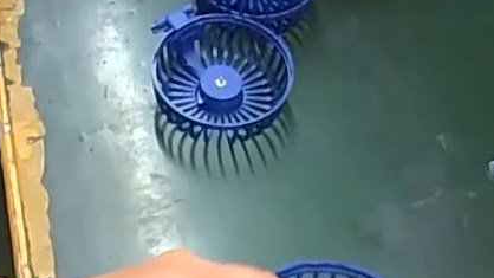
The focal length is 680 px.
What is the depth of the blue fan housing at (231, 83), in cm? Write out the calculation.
Opposite edges: (151, 73), (294, 73)
True span ≈ 9.5 cm
Apparent span = 294 - 151 = 143 px
Depth = focal length × true span / apparent span = 680 × 9.5 / 143 = 45.2 cm
